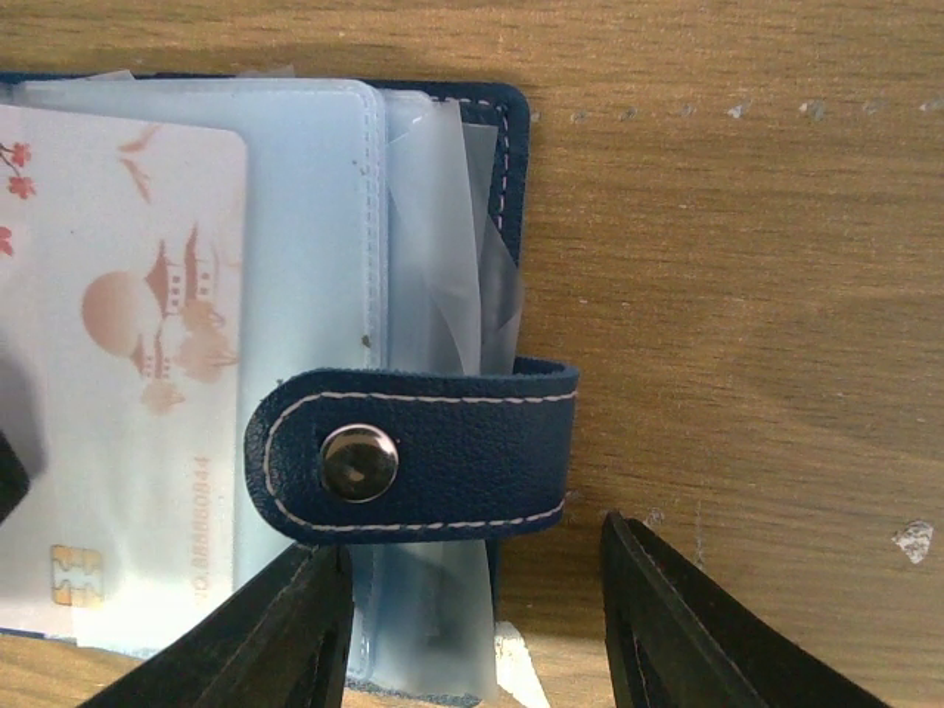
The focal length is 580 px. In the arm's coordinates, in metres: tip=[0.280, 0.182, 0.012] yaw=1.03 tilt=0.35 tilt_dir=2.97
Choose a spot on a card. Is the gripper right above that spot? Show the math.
Card: at (123, 213)
Spot straight below the gripper: (477, 554)
Offset right in the picture ≈ -0.049 m
Offset up in the picture ≈ 0.056 m
Picture right, in the arm's axes = (cos(yaw), sin(yaw)) = (cos(1.03), sin(1.03)) = (0.515, 0.857)
Picture up, in the arm's axes = (-sin(yaw), cos(yaw)) = (-0.857, 0.515)
Move = offset right * picture right + offset up * picture up = -0.049 * (0.515, 0.857) + 0.056 * (-0.857, 0.515) = (-0.073, -0.013) m
Goal = tip + move = (0.280, 0.182) + (-0.073, -0.013) = (0.207, 0.169) m
Length of the move = sqrt((-0.073)^2 + (-0.013)^2) = 0.074 m
Lined up (within 0.02 m)? 0.074 >= 0.02, so no
